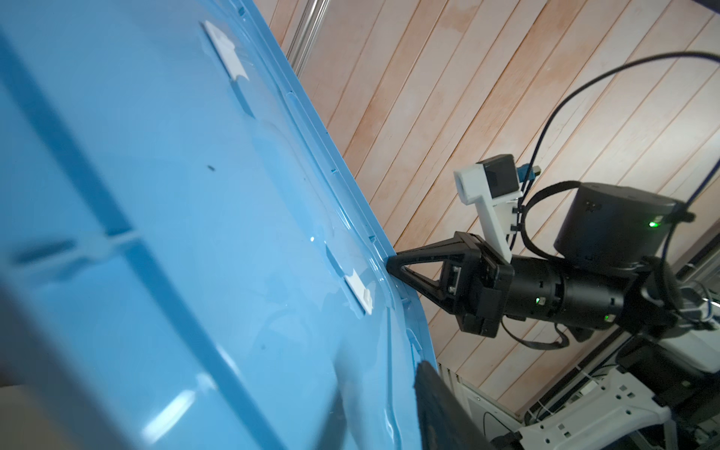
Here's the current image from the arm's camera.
The spot at (611, 283) nearer to the lens than the spot at (484, 136)? (yes/no)

yes

The spot at (633, 72) nearer to the lens than the spot at (250, 214)? (yes/no)

no

The spot at (362, 17) nearer to the lens than the spot at (542, 386)? (yes/no)

yes

The spot at (542, 386) and the spot at (484, 136): distance? A rough figure will do. Answer in a sentence.

The spot at (484, 136) lies at a distance from the spot at (542, 386) of about 68 cm.

Calculate the distance from the spot at (250, 214) to the spot at (362, 17). A rough figure will do. Answer in a sentence.

Going straight from the spot at (250, 214) to the spot at (362, 17) covers 71 cm.

So is the spot at (384, 22) further from the camera than 40 cm, would you say? (yes/no)

yes

Now find how far the spot at (611, 283) is from the spot at (633, 72). A rough figure will do. Reply in plain English.

Straight-line distance, the spot at (633, 72) to the spot at (611, 283): 60 cm.

